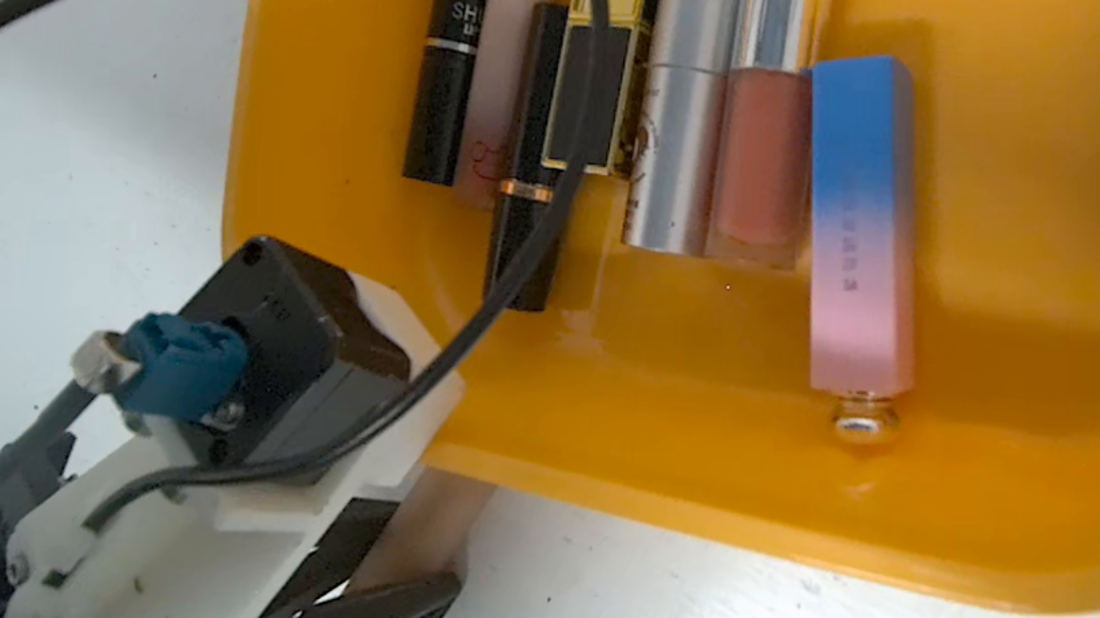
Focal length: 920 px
1. For a narrow frame that holds only half the photo, left or right, which half should go in so the lipstick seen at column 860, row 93 is included?
Right
2. To slide the lipstick to the horizontal centre of the photo, which way should it move, left or right?
Left
